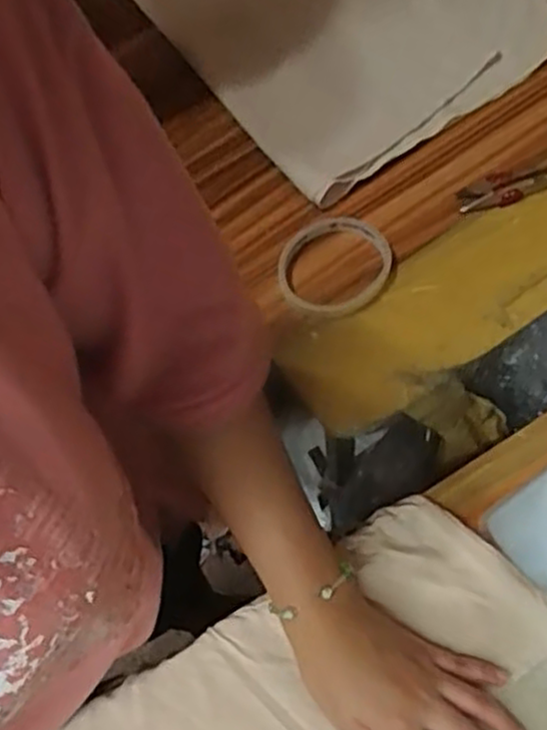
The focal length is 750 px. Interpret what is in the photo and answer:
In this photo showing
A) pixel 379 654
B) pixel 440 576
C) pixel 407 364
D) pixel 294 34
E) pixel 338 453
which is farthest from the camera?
pixel 338 453

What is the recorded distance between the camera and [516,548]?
1.615 feet

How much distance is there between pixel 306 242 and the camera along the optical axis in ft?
2.02

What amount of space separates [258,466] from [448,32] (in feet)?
1.54

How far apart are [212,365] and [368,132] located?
37.1cm

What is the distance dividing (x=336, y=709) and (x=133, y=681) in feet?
0.46

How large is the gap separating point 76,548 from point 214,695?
25.9 centimetres

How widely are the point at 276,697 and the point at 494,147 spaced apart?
0.47 metres

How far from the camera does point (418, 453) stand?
26.99 inches

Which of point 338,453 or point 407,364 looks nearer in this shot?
point 407,364

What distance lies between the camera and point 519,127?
0.65 m

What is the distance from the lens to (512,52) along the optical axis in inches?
26.53

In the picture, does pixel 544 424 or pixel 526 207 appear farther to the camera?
pixel 526 207

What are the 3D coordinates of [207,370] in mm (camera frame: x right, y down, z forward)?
(-34, 4, 398)

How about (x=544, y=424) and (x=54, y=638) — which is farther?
(x=544, y=424)

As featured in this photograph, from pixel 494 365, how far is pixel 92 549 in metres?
0.46

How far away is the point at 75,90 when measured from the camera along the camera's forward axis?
25.0cm

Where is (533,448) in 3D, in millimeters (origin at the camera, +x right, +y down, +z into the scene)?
(188, 61, 529)

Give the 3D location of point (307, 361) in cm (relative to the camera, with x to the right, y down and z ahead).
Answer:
(2.6, -0.1, 57.3)

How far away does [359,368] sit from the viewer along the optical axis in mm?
562

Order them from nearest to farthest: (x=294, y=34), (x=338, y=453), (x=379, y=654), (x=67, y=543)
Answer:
(x=67, y=543) < (x=379, y=654) < (x=294, y=34) < (x=338, y=453)

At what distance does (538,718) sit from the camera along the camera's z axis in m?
0.45

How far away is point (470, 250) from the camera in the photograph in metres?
0.60
